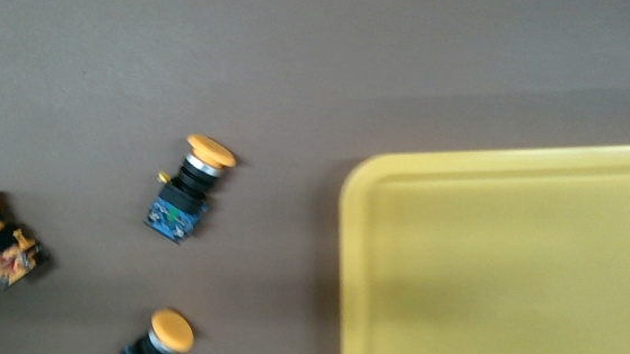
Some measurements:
From the camera's view, relative to the yellow button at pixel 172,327, the yellow tray at pixel 486,259 is on the right.
Toward the yellow tray at pixel 486,259, the yellow button must move in the image in this vertical direction: up.
